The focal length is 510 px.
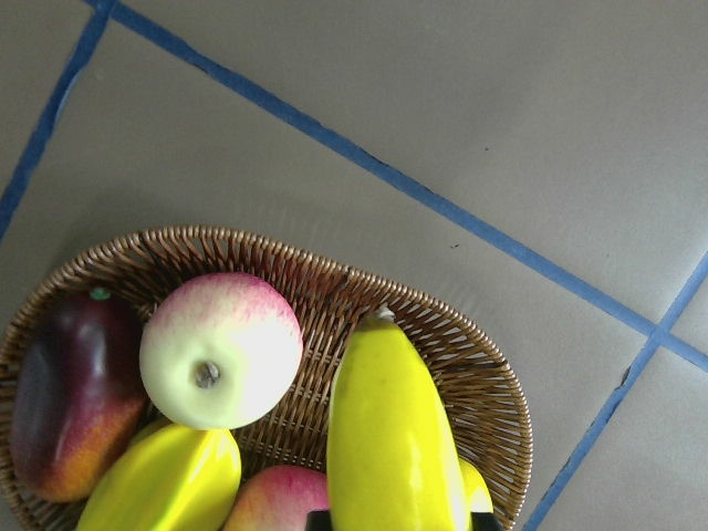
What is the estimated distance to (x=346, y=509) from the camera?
0.427 feet

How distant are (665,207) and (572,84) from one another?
10.3 centimetres

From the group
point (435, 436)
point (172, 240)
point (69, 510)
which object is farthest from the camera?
point (69, 510)

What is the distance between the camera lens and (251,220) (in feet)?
1.02

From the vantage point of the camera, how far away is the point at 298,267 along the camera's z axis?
0.28 m

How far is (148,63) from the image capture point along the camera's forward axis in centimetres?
28.8

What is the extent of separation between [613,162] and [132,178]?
0.971ft

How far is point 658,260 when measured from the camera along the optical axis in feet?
1.12

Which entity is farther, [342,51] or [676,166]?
[676,166]

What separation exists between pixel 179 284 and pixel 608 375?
0.29 meters

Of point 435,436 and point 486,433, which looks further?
point 486,433

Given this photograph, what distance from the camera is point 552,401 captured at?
35.2cm

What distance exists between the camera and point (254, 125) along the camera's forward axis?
0.985ft

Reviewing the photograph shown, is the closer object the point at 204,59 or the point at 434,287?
the point at 204,59

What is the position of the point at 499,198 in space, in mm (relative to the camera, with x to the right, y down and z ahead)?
(91, -41, 322)

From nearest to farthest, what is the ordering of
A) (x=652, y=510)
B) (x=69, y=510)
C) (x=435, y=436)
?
(x=435, y=436)
(x=69, y=510)
(x=652, y=510)

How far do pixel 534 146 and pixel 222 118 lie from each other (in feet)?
0.62

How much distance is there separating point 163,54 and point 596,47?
10.10 inches

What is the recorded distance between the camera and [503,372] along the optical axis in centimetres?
29.8

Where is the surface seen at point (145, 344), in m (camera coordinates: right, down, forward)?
(-0.101, 0.039, 0.247)

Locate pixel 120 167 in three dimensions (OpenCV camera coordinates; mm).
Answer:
(-137, -56, 297)

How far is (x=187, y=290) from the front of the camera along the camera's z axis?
0.846 ft

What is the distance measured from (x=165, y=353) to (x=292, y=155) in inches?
5.33
